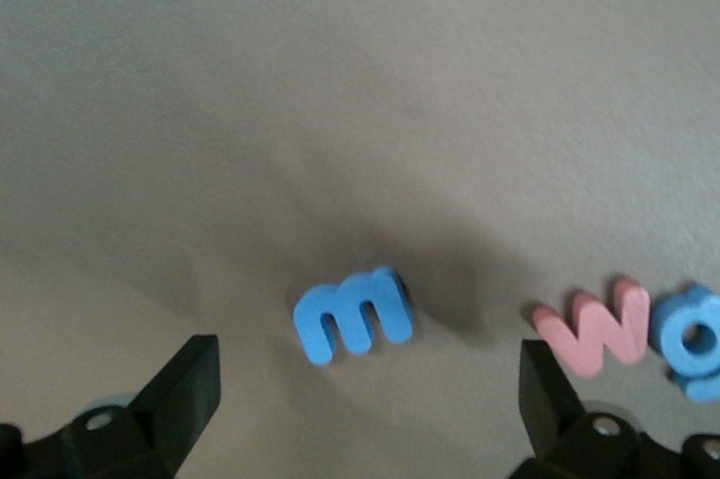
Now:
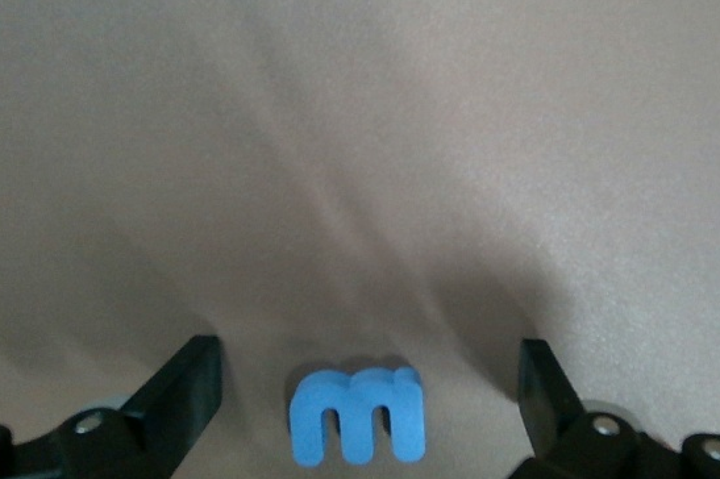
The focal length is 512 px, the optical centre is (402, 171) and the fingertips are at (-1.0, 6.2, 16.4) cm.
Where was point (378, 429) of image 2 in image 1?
[369, 319]
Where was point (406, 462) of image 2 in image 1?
[399, 344]
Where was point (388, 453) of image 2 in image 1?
[383, 337]
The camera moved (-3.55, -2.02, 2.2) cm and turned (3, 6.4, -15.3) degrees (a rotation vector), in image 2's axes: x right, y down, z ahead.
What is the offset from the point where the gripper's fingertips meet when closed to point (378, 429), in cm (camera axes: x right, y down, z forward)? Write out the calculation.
Match in image 1: (369, 319)
Lens distortion: small
With the camera's turn undone = (369, 319) rotated by (-3, -6.4, 15.3) degrees = (267, 329)
Disparity in x = 267 - 378 = -111 px
Pixels from centre = 267 - 402 = -135 px
Depth = (focal length × move right - pixels from centre × move ahead) / disparity = (512 × (-3.55) - (-135) × 2.2) / (-111) = (-1817.6 - (-297)) / (-111) = -1520.6 / (-111) = 13.7 cm
Right of the camera = (x - centre x) × depth / focal length = (378 - 402) × 13.7 / 512 = -0.6 cm
Down from the camera = (y - centre y) × depth / focal length = (429 - 171) × 13.7 / 512 = 6.9 cm
Offset = (right, down, depth) - fingertips = (-0.6, 6.9, 13.7) - (-1.0, 6.2, 16.4) = (0.4, 0.7, -2.7) cm
Would closing now pinch that exact spot? maybe
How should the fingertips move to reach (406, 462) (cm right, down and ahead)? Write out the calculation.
Match in image 1: (399, 344)
Lens distortion: small
With the camera's turn undone = (399, 344) rotated by (-3, -6.4, 15.3) degrees = (291, 362)
Disparity in x = 291 - 406 = -115 px
Pixels from centre = 291 - 402 = -111 px
Depth = (focal length × move right - pixels from centre × move ahead) / disparity = (512 × (-3.55) - (-111) × 2.2) / (-115) = (-1817.6 - (-244.2)) / (-115) = -1573.4 / (-115) = 13.7 cm
Right of the camera = (x - centre x) × depth / focal length = (406 - 402) × 13.7 / 512 = 0.1 cm
Down from the camera = (y - centre y) × depth / focal length = (462 - 171) × 13.7 / 512 = 7.8 cm
Offset = (right, down, depth) - fingertips = (0.1, 7.8, 13.7) - (-1.0, 6.2, 16.4) = (1.1, 1.6, -2.7) cm
Would closing now pinch that exact spot? maybe
